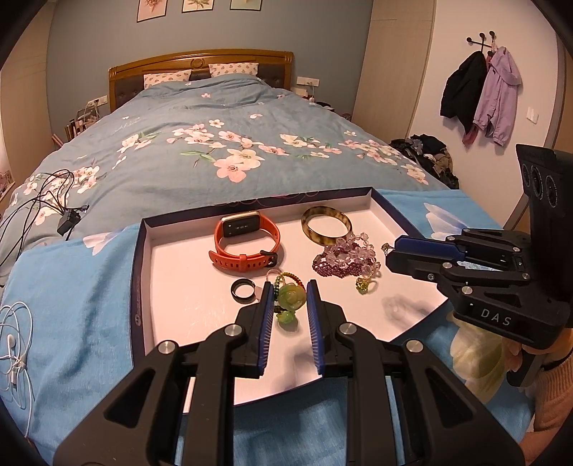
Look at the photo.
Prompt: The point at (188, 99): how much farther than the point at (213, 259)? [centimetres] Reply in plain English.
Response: 81.3 cm, approximately.

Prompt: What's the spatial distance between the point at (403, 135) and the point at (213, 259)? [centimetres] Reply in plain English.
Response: They're about 211.7 cm apart.

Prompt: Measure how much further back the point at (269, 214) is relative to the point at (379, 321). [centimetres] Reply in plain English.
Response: 7.6 cm, approximately.

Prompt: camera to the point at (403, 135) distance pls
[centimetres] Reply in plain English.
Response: Around 172.7 cm.

